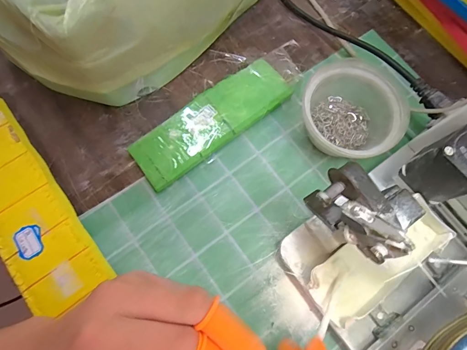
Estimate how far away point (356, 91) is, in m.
0.294
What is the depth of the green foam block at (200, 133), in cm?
33.2
